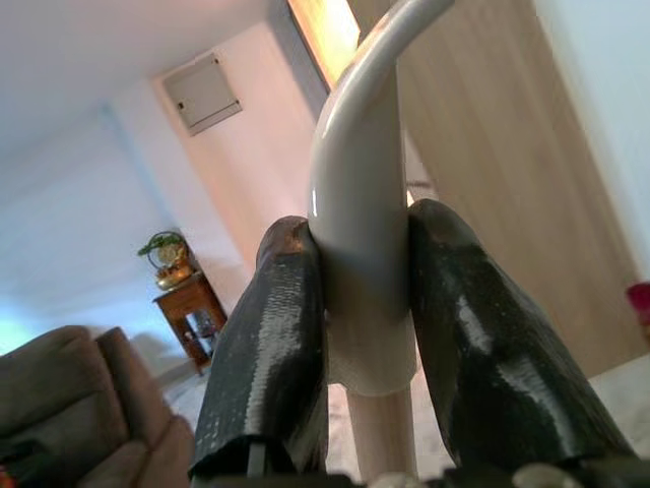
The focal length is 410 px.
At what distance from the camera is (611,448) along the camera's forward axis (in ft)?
0.237

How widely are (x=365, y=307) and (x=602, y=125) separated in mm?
1221

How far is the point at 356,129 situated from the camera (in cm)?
7.1

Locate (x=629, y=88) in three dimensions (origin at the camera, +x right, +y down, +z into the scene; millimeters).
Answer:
(681, -331, 926)

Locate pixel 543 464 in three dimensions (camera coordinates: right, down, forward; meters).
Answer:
(0.039, 0.041, 0.073)

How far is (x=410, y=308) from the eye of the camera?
89mm

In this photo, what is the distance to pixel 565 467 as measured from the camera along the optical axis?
0.071m

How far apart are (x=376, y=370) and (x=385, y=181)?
0.153 feet

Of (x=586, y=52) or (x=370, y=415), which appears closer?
(x=370, y=415)

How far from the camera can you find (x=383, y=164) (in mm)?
75

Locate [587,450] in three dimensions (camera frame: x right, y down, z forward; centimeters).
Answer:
(4.5, 3.7, 7.1)

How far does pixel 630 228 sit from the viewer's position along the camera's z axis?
1.121 m

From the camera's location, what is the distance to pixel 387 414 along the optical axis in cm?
10.5

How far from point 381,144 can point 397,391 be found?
62 mm

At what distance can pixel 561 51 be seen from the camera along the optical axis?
1067 mm

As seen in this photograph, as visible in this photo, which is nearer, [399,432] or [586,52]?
[399,432]

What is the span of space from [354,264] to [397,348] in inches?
1.00

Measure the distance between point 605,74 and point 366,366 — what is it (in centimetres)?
115.7

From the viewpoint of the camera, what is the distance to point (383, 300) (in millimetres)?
86
